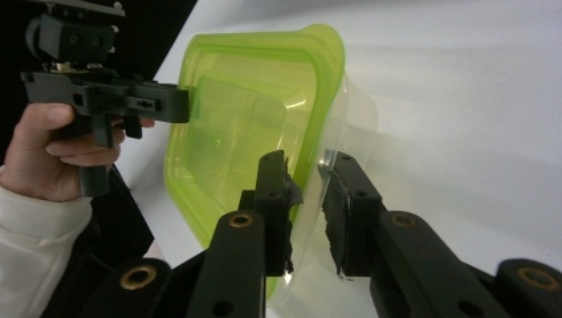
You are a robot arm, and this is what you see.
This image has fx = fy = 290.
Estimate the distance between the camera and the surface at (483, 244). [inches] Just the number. 4.4
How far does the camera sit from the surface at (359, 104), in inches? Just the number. 6.9
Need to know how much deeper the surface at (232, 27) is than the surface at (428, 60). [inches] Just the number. 7.4
